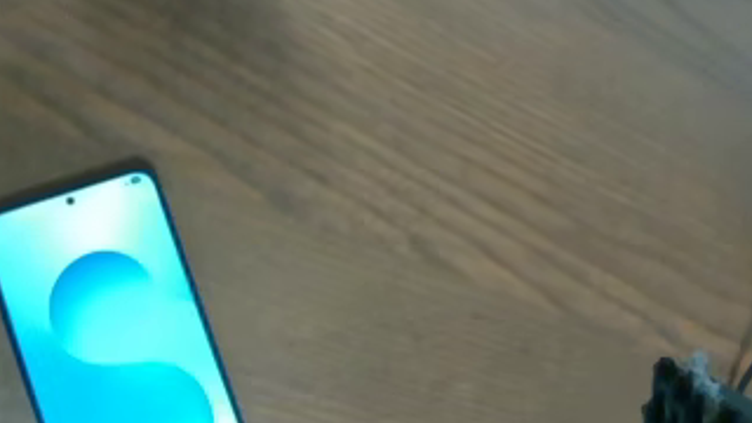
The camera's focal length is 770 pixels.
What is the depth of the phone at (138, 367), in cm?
29.9
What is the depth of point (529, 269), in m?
0.416
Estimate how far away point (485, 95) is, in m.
0.430
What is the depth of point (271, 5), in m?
0.381
